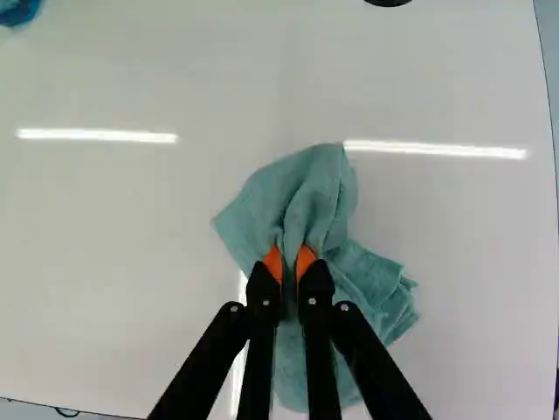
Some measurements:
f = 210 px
(1) Estimate the distance between the camera and the surface at (68, 331).
[A] 19.6 centimeters
[B] 39.3 centimeters
Solution: A
(2) Determine whether the towel seen at (314, 198) is positioned farther from the camera than the surface at (114, 10).
[A] No
[B] Yes
Solution: A
(3) From the camera, how far is the surface at (497, 248)?
[A] 32.0 centimeters
[B] 21.0 centimeters
[C] 48.6 centimeters
[D] 13.8 centimeters
Solution: B
(4) how far is the surface at (497, 248) from the towel seen at (314, 198) in real life
[A] 20.9 centimeters
[B] 35.0 centimeters
[C] 58.6 centimeters
Solution: A
